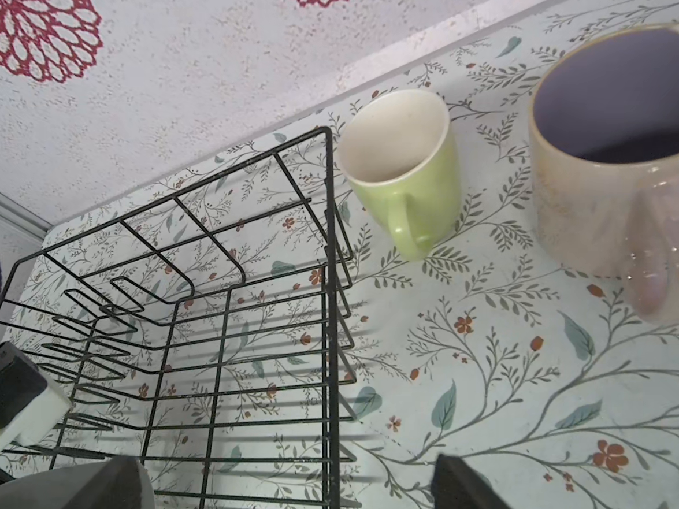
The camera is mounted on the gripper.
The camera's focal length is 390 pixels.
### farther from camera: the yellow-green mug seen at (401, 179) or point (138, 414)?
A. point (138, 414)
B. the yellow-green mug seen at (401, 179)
A

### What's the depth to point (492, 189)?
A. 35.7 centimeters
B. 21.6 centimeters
A

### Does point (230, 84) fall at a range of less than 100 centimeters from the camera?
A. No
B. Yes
B

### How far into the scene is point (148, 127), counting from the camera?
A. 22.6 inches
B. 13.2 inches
A

